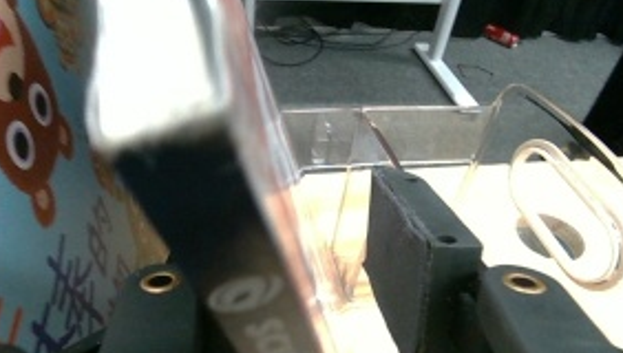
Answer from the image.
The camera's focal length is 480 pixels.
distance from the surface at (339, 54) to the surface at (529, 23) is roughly 924 mm
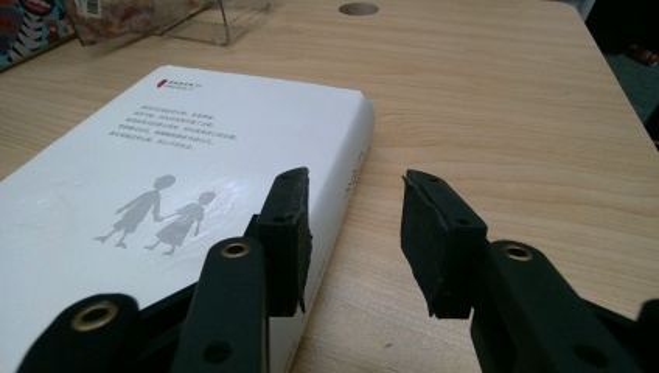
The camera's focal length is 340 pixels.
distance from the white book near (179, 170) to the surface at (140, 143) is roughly 33 mm
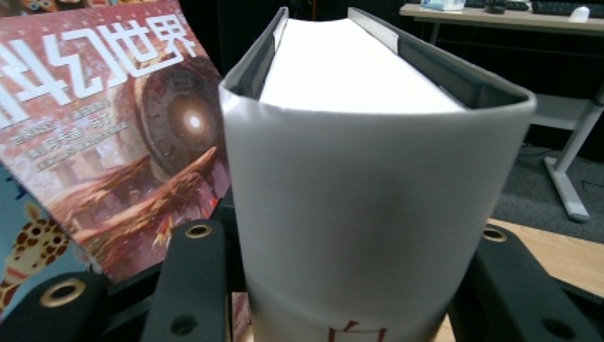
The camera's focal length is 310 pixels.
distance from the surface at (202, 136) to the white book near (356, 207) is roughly 238 mm
